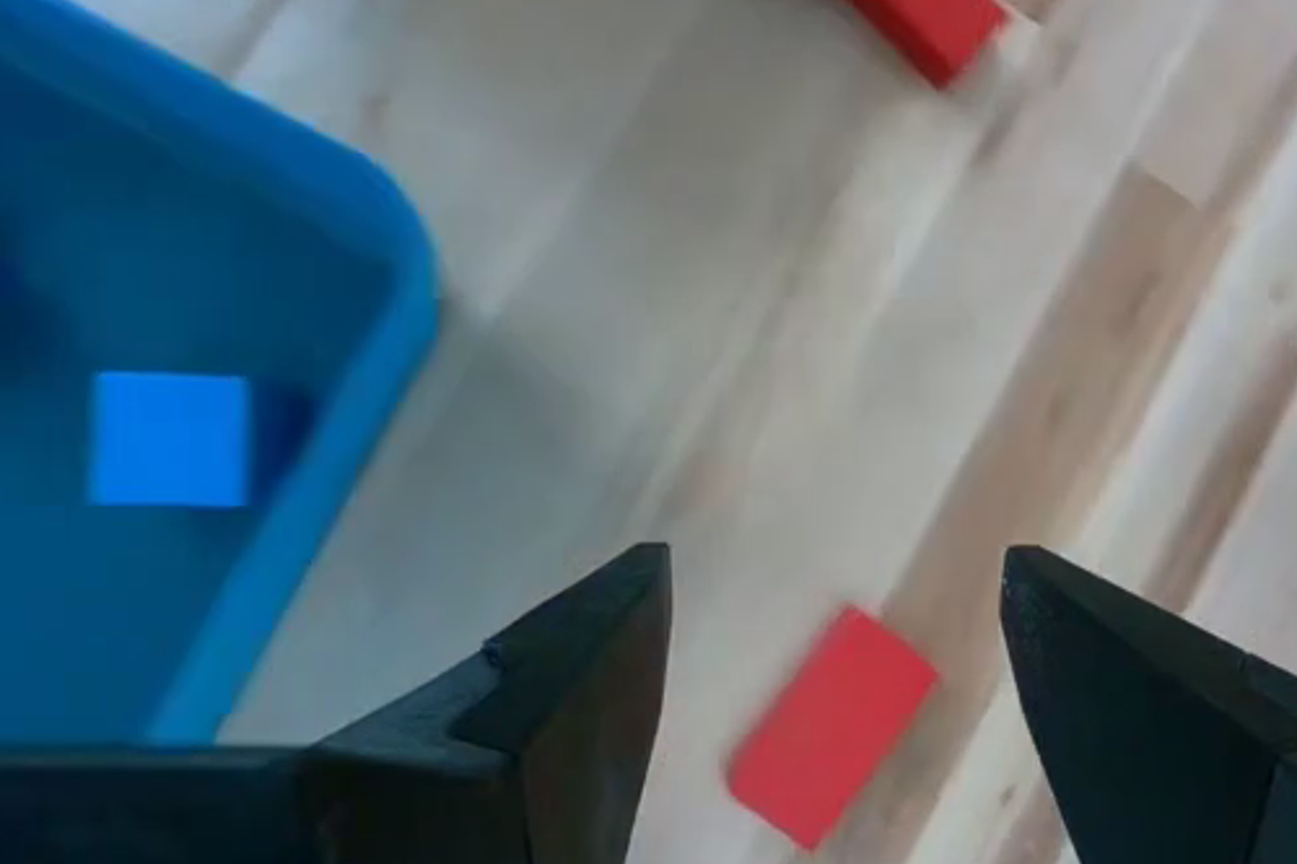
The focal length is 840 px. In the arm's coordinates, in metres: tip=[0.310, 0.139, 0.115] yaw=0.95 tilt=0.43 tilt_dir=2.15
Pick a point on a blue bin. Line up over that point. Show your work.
Blue bin: at (203, 242)
Going straight down, the gripper lands at: (739, 534)
Error right in the picture ≈ -0.138 m
Error up in the picture ≈ 0.076 m
Picture right, in the arm's axes = (cos(yaw), sin(yaw)) = (cos(0.95), sin(0.95)) = (0.582, 0.813)
Picture up, in the arm's axes = (-sin(yaw), cos(yaw)) = (-0.813, 0.582)
Move = error right × picture right + error up × picture up = -0.138 × (0.582, 0.813) + 0.076 × (-0.813, 0.582) = (-0.142, -0.068) m
Goal = tip + move = (0.310, 0.139) + (-0.142, -0.068) = (0.168, 0.071) m
Length of the move = √((-0.142)² + (-0.068)²) = 0.157 m
Lined up to begin with (within 0.02 m)? 0.157 ≥ 0.02, so no
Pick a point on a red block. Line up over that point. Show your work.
Red block: at (826, 735)
Going straight down, the gripper lands at: (739, 534)
Error right in the picture ≈ 0.022 m
Error up in the picture ≈ -0.053 m
Picture right, in the arm's axes = (cos(yaw), sin(yaw)) = (cos(0.95), sin(0.95)) = (0.582, 0.813)
Picture up, in the arm's axes = (-sin(yaw), cos(yaw)) = (-0.813, 0.582)
Move = error right × picture right + error up × picture up = 0.022 × (0.582, 0.813) + (-0.053) × (-0.813, 0.582) = (0.056, -0.013) m
Goal = tip + move = (0.310, 0.139) + (0.056, -0.013) = (0.366, 0.126) m
Length of the move = √(0.056² + (-0.013)²) = 0.057 m
Lined up to begin with (within 0.02 m)? 0.057 ≥ 0.02, so no
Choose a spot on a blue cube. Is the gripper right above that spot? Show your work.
Blue cube: at (190, 432)
Going straight down, the gripper lands at: (739, 534)
Error right in the picture ≈ -0.125 m
Error up in the picture ≈ 0.026 m
Picture right, in the arm's axes = (cos(yaw), sin(yaw)) = (cos(0.95), sin(0.95)) = (0.582, 0.813)
Picture up, in the arm's axes = (-sin(yaw), cos(yaw)) = (-0.813, 0.582)
Move = error right × picture right + error up × picture up = -0.125 × (0.582, 0.813) + 0.026 × (-0.813, 0.582) = (-0.094, -0.086) m
Goal = tip + move = (0.310, 0.139) + (-0.094, -0.086) = (0.216, 0.053) m
Length of the move = √((-0.094)² + (-0.086)²) = 0.127 m
Lined up (within 0.02 m)? 0.127 ≥ 0.02, so no
